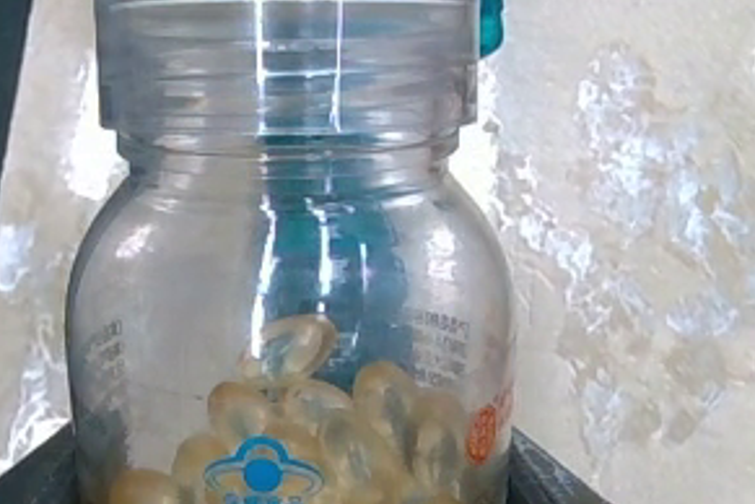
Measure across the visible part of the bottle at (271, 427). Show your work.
Real size ≈ 4.7 cm
Opposite edges: (76, 427), (507, 427)
Size in the image = 507 - 76 = 431 px
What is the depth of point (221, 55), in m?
0.09
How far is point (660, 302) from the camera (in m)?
0.30
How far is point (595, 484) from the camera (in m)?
0.29
